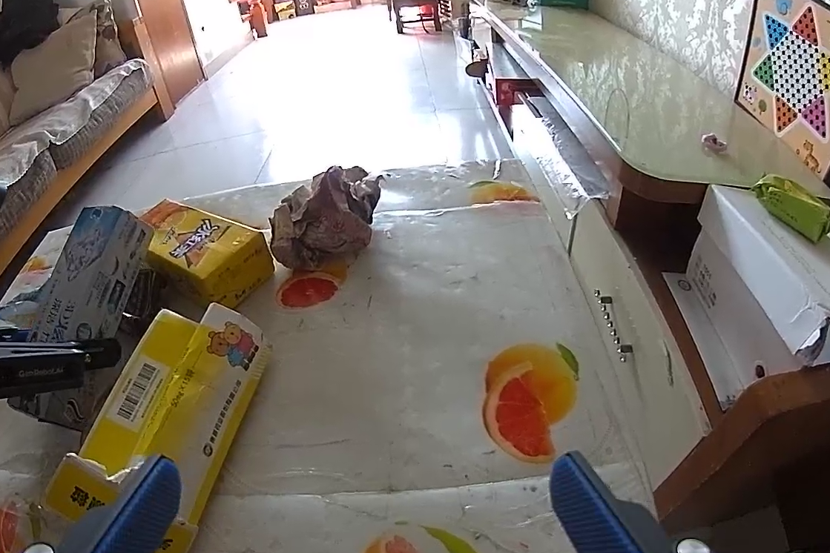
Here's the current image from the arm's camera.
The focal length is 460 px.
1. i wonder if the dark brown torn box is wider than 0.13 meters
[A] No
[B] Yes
A
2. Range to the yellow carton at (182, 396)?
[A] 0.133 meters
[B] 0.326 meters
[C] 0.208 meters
C
